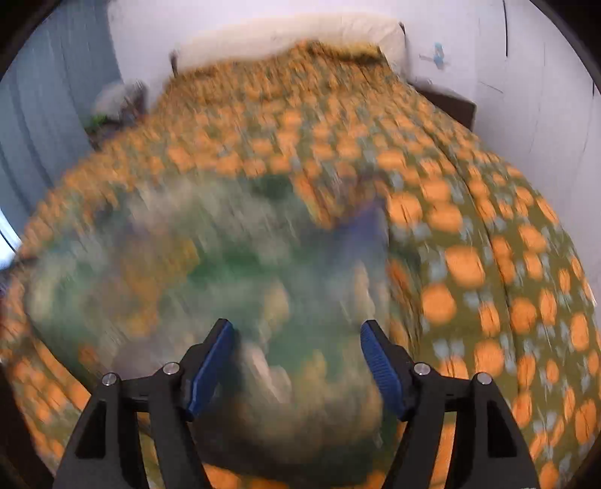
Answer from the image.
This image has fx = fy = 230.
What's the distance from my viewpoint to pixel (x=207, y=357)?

0.084 m, roughly.

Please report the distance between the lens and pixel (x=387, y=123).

It's about 0.446 m away.

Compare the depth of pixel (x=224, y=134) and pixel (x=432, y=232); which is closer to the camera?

Should be pixel (x=432, y=232).

